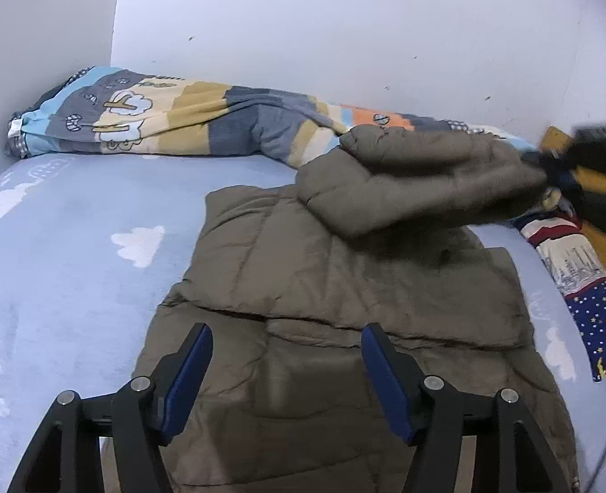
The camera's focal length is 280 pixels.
closer to camera: the white wall at (x=335, y=21) or the big brown coat at (x=335, y=314)? Reply in plain English. -> The big brown coat.
How far back from the lens is the striped blanket at (x=182, y=122)? No need to be exact. Reply in plain English. -> The depth is 48 cm.
What is the Euclidean distance between the big brown coat at (x=335, y=314) and the white wall at (x=335, y=21)? No need to be exact. Reply in plain English. -> Around 95 cm.
Can you tell how much farther the camera is from the spot at pixel (x=261, y=112) than from the spot at pixel (x=412, y=246)? No need to be exact. Reply in plain English. -> The gap is 20 cm.
